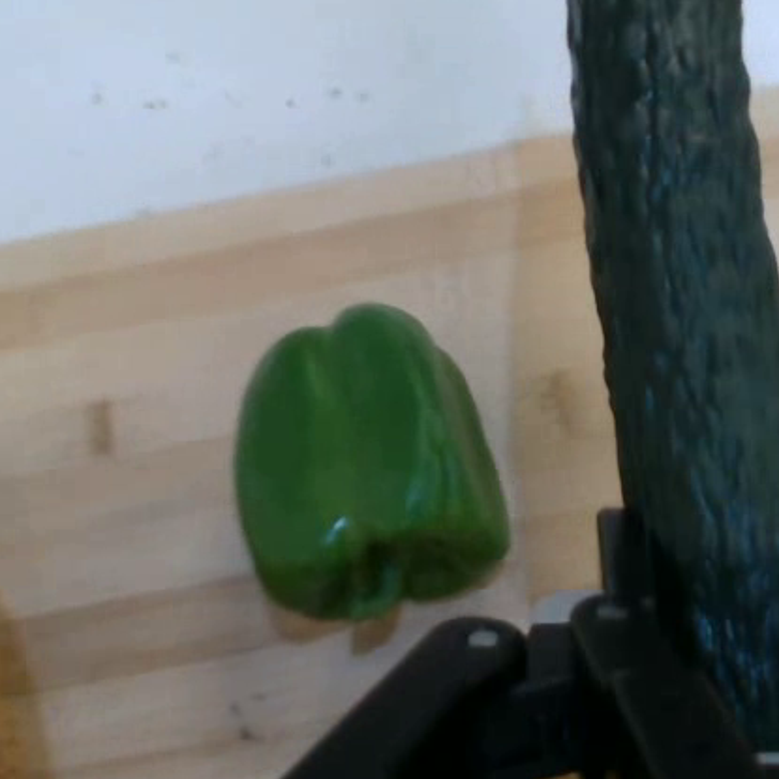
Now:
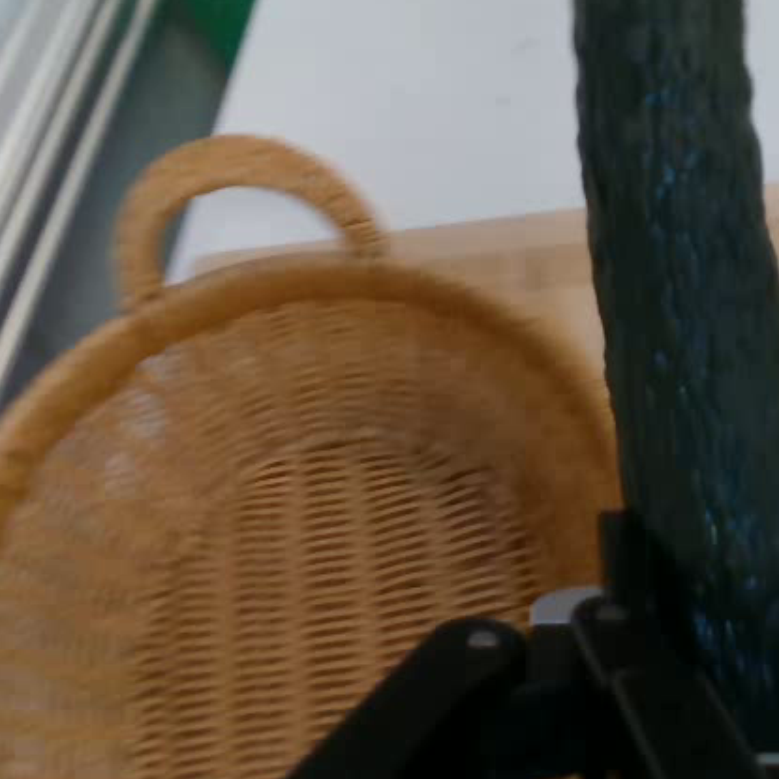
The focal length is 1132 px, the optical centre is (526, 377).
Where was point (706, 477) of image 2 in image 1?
moved
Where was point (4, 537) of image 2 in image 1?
out of view
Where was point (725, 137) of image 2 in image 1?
moved
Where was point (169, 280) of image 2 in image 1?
out of view
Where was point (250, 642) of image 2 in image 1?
out of view
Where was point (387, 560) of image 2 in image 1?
out of view
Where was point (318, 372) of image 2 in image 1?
out of view
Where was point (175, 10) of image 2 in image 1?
out of view
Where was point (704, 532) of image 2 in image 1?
moved
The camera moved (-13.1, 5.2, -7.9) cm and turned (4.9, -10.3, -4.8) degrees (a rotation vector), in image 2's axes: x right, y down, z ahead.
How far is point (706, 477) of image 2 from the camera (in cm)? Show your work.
In image 1: it moved, so can't triangulate
Depth by eye ≈ 15.7 cm
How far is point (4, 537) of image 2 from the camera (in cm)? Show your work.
In image 1: out of view, so can't triangulate
Depth by eye ≈ 43.3 cm
